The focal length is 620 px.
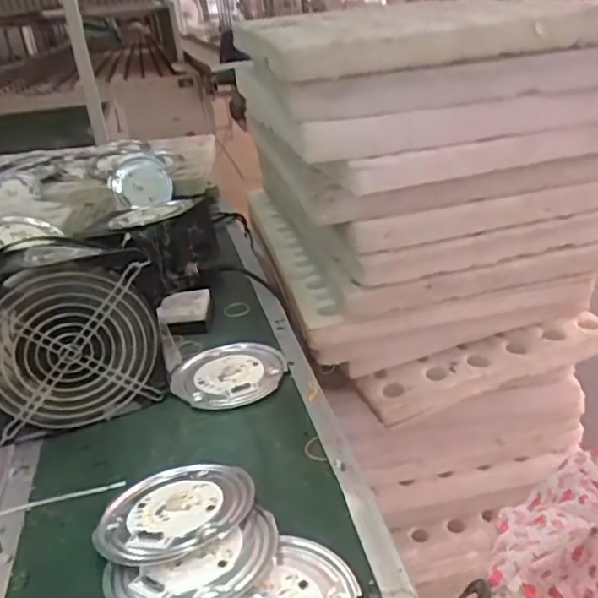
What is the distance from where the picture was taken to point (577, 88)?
0.64m

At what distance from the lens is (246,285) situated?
73.5 cm

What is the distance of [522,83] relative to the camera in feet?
2.04

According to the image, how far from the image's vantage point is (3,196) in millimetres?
1053

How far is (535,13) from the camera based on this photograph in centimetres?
60.0

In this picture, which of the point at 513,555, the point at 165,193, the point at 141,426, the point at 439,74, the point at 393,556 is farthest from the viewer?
the point at 165,193

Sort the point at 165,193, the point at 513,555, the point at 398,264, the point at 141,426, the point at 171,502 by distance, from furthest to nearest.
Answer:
1. the point at 165,193
2. the point at 398,264
3. the point at 141,426
4. the point at 171,502
5. the point at 513,555

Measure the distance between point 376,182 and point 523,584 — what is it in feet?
1.48

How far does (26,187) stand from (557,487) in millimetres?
1021

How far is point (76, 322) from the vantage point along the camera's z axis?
49.4 cm

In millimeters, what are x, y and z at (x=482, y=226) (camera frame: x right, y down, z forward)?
(208, -82, 697)

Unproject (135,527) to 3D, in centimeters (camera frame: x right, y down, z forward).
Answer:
(-10.8, 15.0, 40.5)

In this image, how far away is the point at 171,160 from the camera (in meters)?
1.17

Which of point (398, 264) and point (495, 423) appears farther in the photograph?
point (495, 423)

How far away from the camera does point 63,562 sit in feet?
1.31

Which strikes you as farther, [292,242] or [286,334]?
[292,242]

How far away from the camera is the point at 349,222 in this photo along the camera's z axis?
670 mm

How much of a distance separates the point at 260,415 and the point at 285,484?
0.309ft

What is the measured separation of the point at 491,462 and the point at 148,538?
2.295 feet

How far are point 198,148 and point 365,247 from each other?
0.75 metres

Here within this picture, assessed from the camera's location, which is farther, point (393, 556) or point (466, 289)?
point (466, 289)

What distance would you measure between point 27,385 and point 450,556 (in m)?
0.76

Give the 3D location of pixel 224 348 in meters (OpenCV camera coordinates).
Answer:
(-0.076, 0.050, 0.623)
